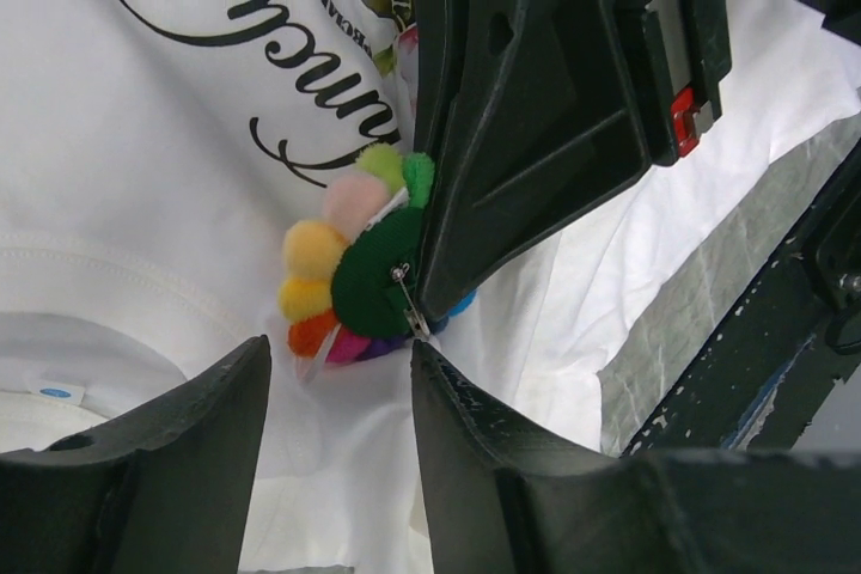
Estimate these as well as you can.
(1) Going 1 in along the direction the fingers point: short of the white cotton T-shirt at [96, 160] still?
Solution: Yes
(2) Sideways move to line up with the white cotton T-shirt at [96, 160], please. No need to be exact.
Solution: Left: 3 in
